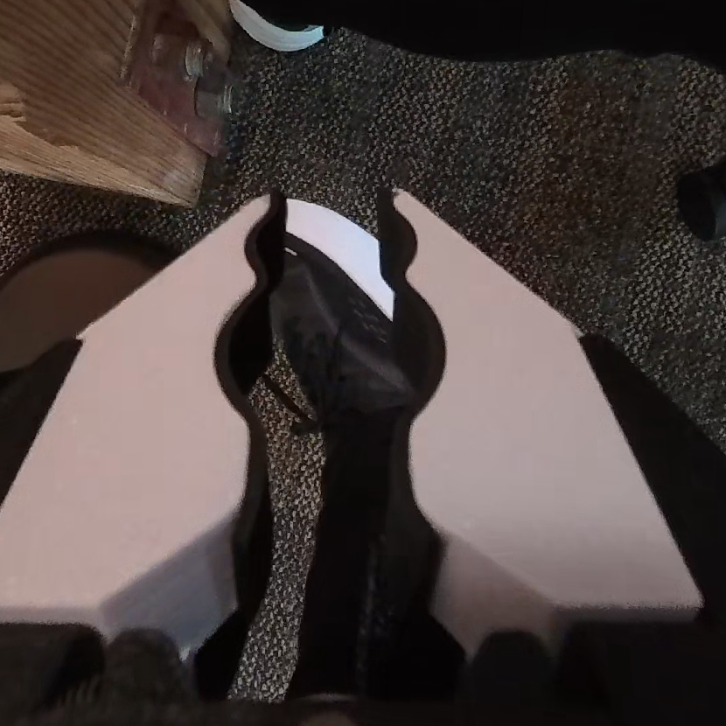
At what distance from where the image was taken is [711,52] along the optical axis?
0.245m

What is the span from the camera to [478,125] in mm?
612

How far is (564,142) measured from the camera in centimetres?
61.1

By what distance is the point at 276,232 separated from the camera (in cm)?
12.2

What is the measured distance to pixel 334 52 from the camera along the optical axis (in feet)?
1.994

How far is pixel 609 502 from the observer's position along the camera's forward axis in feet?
0.249

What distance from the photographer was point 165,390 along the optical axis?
0.086 metres

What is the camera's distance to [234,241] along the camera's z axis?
0.112 meters

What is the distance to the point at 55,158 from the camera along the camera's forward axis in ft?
1.392
